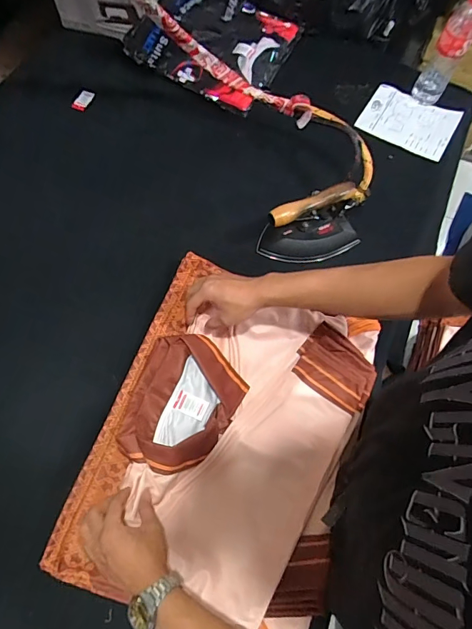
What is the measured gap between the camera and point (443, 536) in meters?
0.252

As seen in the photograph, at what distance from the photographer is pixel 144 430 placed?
0.605m

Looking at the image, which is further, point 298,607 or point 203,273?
point 203,273

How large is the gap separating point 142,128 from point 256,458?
2.456ft

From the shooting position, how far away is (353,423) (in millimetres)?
656

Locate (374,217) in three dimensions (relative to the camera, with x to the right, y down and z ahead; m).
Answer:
(0.318, -0.221, 0.954)

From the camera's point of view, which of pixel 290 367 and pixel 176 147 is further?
pixel 176 147

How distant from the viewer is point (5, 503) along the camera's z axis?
716 mm

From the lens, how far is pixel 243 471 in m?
0.620

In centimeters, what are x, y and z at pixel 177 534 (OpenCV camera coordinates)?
(-8.6, 32.5, 58.1)

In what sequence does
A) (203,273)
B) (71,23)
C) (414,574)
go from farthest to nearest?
(71,23)
(203,273)
(414,574)

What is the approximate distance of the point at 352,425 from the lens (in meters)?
0.655

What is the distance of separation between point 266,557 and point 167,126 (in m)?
0.871

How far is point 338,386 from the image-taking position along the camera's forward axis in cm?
68.5

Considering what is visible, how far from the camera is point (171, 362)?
0.634 m

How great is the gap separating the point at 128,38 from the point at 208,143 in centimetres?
32.0

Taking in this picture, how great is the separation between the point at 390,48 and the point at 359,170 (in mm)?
618

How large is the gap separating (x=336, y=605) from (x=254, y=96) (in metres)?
0.886

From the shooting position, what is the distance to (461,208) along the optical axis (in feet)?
6.357

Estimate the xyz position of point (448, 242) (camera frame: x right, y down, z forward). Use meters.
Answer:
(0.971, -0.325, 1.898)

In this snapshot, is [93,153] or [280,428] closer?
[280,428]

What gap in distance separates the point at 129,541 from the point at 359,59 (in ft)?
4.119

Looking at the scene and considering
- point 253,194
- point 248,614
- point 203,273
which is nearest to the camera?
point 248,614
